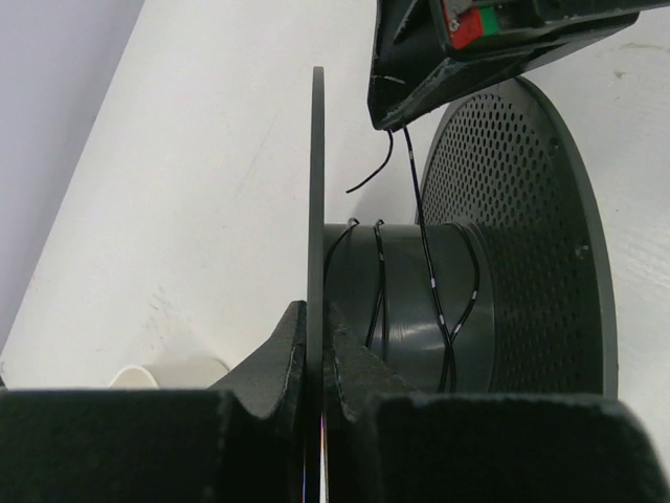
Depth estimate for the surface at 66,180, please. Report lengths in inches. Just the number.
21.8
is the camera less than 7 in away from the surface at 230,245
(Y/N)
N
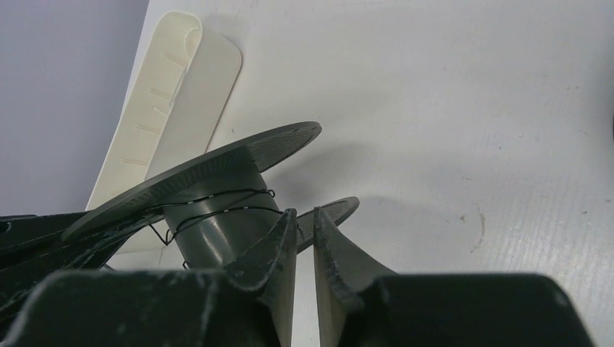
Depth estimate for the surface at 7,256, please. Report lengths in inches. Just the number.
6.3
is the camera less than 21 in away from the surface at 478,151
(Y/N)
Y
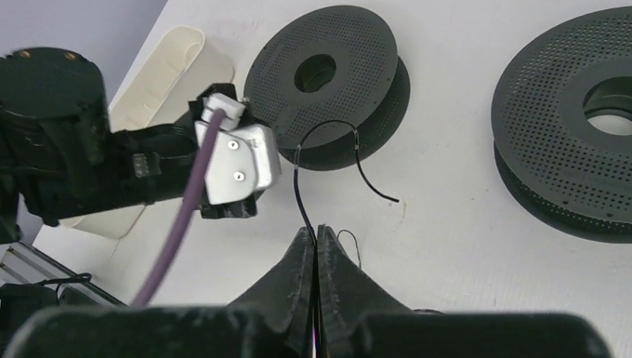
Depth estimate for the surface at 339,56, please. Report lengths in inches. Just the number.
18.4
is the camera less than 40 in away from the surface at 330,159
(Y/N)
Y
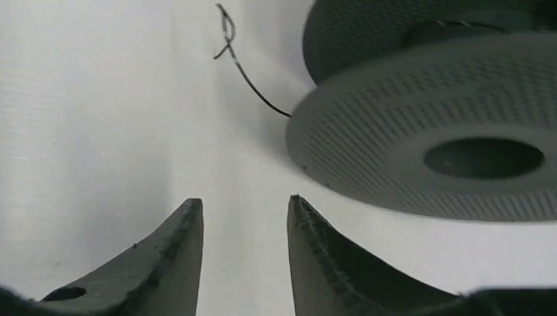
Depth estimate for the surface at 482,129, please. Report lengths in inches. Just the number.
7.6
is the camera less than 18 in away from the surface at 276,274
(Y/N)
Y
